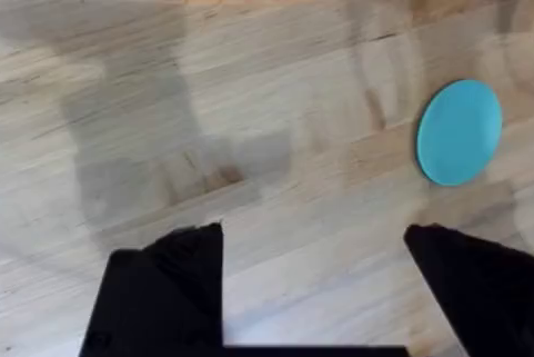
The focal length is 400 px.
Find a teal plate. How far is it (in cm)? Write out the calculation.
Pixel: (462, 120)
Edges: (434, 181), (484, 83)
Size in pixels = sqrt((484 - 434)**2 + (181 - 83)**2) = 110 px
Actual size ~ 11.7 cm
Distance from the camera = focal length * actual size / size in pixels = 400 * 11.7 / 110 = 42.5 cm
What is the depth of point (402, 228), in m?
0.468
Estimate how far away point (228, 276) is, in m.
0.412
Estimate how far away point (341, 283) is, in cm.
46.1
